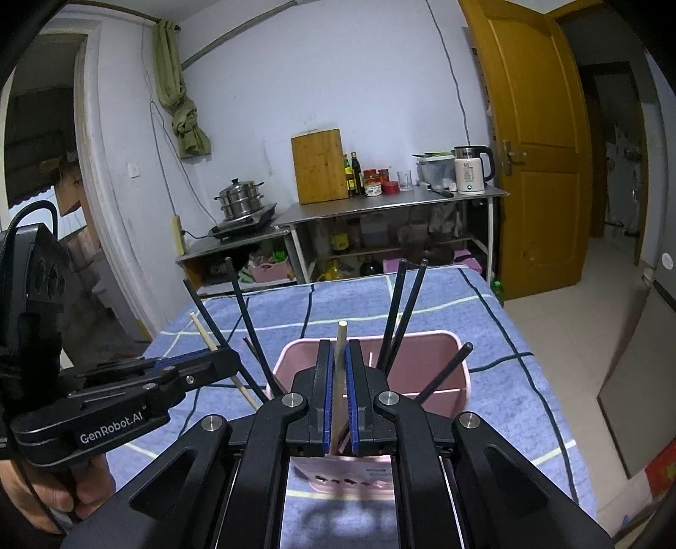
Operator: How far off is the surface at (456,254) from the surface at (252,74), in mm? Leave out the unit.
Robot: 1700
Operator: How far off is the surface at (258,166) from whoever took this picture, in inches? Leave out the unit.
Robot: 59.7
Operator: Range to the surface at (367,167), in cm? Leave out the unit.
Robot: 146.8
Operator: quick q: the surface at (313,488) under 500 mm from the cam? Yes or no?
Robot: Yes
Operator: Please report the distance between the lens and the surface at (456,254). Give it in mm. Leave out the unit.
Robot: 1355
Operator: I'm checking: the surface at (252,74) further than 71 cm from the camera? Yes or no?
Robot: Yes
